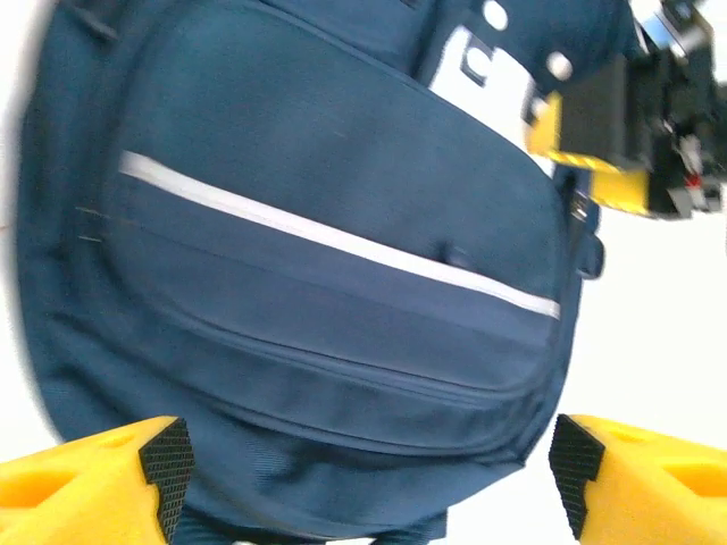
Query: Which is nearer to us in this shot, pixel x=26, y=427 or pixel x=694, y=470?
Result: Pixel x=694, y=470.
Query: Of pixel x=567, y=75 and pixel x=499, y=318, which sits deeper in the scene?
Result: Pixel x=567, y=75.
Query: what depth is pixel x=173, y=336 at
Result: 17 centimeters.
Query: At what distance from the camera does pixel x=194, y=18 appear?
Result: 19 centimeters.
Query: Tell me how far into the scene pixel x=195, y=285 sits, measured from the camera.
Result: 17 centimeters.
